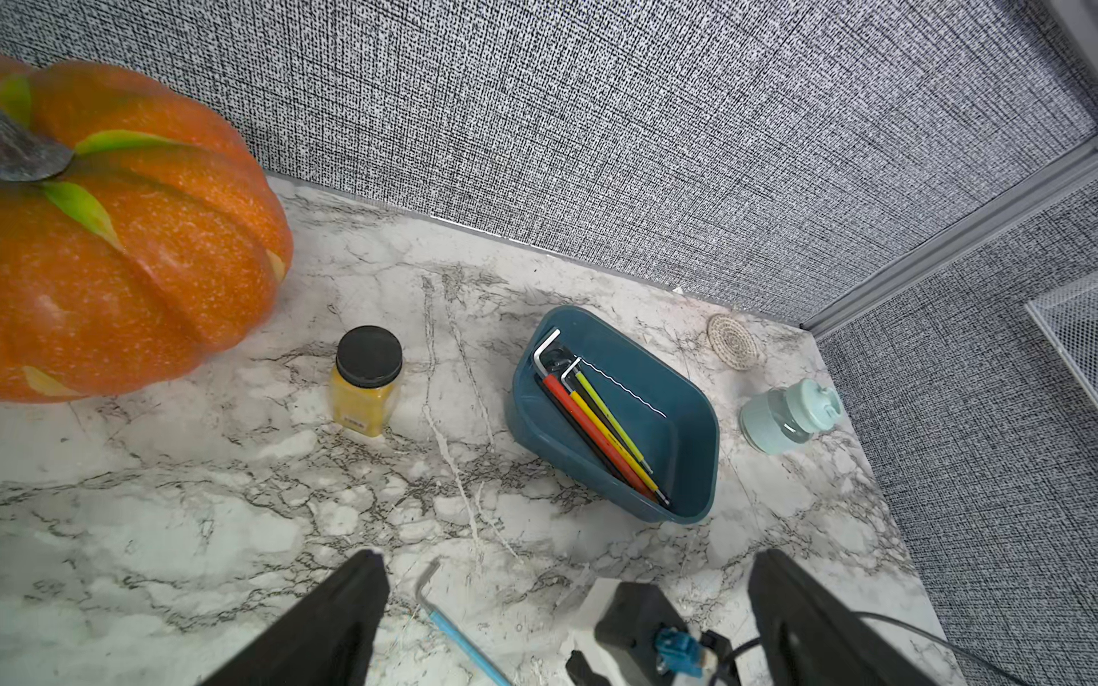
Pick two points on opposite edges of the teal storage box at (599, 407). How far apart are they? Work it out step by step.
Actual size ≈ 24.8 cm
Endpoints: (522, 356), (715, 483)
Size in pixels = √((715 - 522)² + (483 - 356)²) = 231 px
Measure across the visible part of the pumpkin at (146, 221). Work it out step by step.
Actual size ≈ 19.8 cm
Endpoints: (146, 76), (146, 385)
Size in pixels = 385 - 76 = 309 px
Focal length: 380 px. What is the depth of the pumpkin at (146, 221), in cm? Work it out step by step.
Distance from the camera = focal length · actual size / size in pixels = 380 · 19.8 / 309 = 24.3 cm
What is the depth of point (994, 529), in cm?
55.7
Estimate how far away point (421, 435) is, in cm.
36.3
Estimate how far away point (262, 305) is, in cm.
28.6
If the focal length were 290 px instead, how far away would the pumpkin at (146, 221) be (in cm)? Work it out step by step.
Distance from the camera = focal length · actual size / size in pixels = 290 · 19.8 / 309 = 18.6 cm
